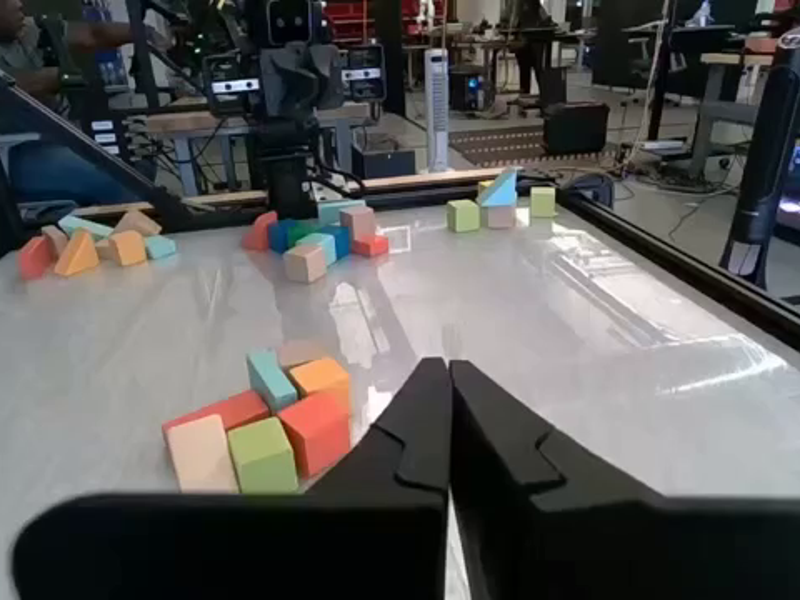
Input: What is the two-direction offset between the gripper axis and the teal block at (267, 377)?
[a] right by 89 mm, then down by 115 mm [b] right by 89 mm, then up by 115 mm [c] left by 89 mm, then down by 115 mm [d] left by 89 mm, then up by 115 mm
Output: [c]
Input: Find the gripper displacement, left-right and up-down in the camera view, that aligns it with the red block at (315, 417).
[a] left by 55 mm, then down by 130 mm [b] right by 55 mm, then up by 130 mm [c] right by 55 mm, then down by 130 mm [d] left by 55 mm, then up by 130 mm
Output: [a]
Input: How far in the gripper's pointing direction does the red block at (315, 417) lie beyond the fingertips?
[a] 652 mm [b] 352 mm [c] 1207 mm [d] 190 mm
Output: [d]
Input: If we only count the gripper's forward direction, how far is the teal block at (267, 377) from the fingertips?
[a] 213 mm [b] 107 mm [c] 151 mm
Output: [a]
